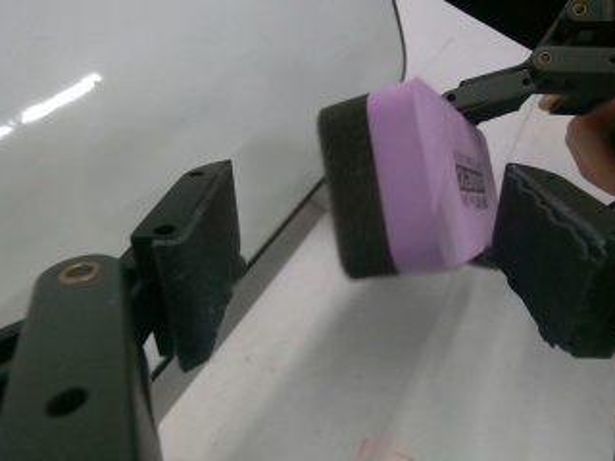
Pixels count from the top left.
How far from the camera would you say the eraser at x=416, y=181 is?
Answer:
4.2 inches.
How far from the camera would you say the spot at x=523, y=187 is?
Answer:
3.8 inches.
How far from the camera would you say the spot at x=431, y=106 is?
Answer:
4.4 inches.
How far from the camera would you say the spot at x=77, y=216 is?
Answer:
4.9 inches.
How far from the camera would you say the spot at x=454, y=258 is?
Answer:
4.4 inches.
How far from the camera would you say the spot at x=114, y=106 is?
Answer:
5.1 inches.
